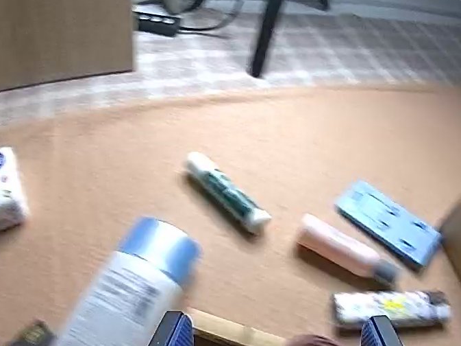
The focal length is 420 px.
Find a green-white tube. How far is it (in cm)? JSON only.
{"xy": [226, 193], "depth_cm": 27.6}
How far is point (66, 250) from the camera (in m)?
0.242
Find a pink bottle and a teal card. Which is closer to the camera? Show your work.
Pink bottle: pixel (343, 255), depth ≈ 26.5 cm
Teal card: pixel (388, 223), depth ≈ 29.8 cm
Compare the depths: 26.5 < 29.8
Answer: pink bottle
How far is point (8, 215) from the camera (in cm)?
23.0
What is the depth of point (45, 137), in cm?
28.7
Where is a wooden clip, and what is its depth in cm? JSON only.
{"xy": [237, 332], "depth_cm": 22.5}
